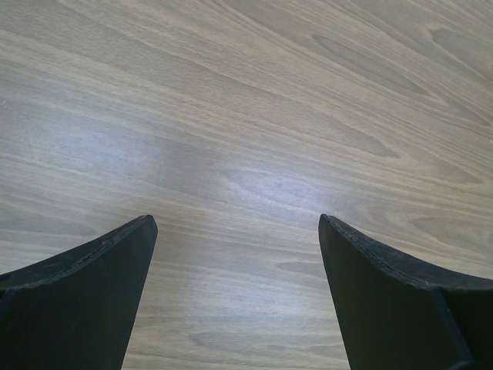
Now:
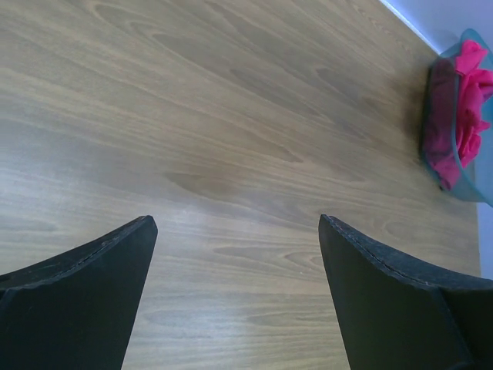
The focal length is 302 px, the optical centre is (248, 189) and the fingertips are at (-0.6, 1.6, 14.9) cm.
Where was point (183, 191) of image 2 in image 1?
[243, 192]
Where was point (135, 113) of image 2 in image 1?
[191, 95]
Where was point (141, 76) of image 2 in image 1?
[199, 48]
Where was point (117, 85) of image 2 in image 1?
[170, 61]
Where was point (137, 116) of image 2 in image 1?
[192, 98]
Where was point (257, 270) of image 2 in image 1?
[327, 292]
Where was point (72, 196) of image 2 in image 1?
[114, 196]
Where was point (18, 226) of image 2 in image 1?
[57, 228]
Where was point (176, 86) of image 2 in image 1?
[242, 59]
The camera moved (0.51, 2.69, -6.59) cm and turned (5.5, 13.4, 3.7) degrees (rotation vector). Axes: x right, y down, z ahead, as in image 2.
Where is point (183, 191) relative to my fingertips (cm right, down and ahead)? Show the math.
Match in image 1: (243, 192)
Lens distortion: small
Without the rotation = (243, 192) rotated by (-5.5, -13.4, -3.7) degrees = (172, 224)
Parallax in y = 224 - 191 = 33 px
Pixels from centre = 224 - 189 = 35 px
Depth = (focal length * move down - pixels from centre * move ahead) / parallax = (302 * 2.69 - 35 * (-6.59)) / 33 = (812.38 - (-230.65)) / 33 = 1043.03 / 33 = 31.6 cm
Right of the camera = (x - centre x) * depth / focal length = (183 - 248) * 31.6 / 302 = -6.8 cm
Down from the camera = (y - centre y) * depth / focal length = (191 - 189) * 31.6 / 302 = 0.2 cm
Offset = (right, down, depth) - fingertips = (-6.8, 0.2, 31.6) - (-0.6, 1.6, 14.9) = (-6.2, -1.4, 16.7) cm
Between the fingers? no
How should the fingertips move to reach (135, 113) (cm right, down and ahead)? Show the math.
Match in image 1: (191, 95)
Lens distortion: small
Without the rotation = (191, 95) rotated by (-5.5, -13.4, -3.7) degrees = (110, 127)
Parallax in x = 110 - 135 = -25 px
Pixels from centre = 110 - 248 = -138 px
Depth = (focal length * move right - pixels from centre * move ahead) / parallax = (302 * 0.51 - (-138) * (-6.59)) / (-25) = (154.02 - 909.42) / (-25) = -755.4 / (-25) = 30.2 cm
Right of the camera = (x - centre x) * depth / focal length = (135 - 248) * 30.2 / 302 = -11.3 cm
Down from the camera = (y - centre y) * depth / focal length = (113 - 189) * 30.2 / 302 = -7.6 cm
Offset = (right, down, depth) - fingertips = (-11.3, -7.6, 30.2) - (-0.6, 1.6, 14.9) = (-10.7, -9.2, 15.3) cm
Between the fingers? no
